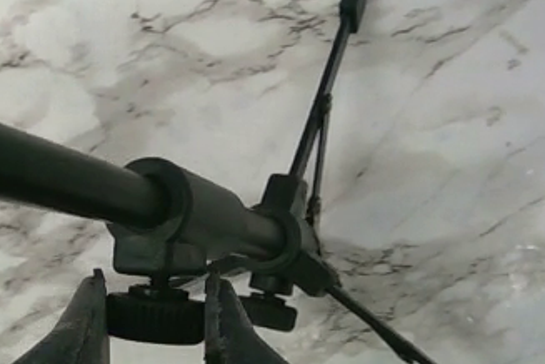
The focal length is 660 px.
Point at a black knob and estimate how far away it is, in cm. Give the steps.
Pixel: (155, 309)
Opposite edges: (107, 311), (202, 319)
Apparent span = sqrt((202 - 107)**2 + (319 - 311)**2) = 95 px
Real span ~ 1.9 cm
Depth = focal length * real span / apparent span = 660 * 1.9 / 95 = 13.2 cm
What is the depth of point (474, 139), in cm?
25.7
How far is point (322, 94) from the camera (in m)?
0.27
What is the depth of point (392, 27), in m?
0.27
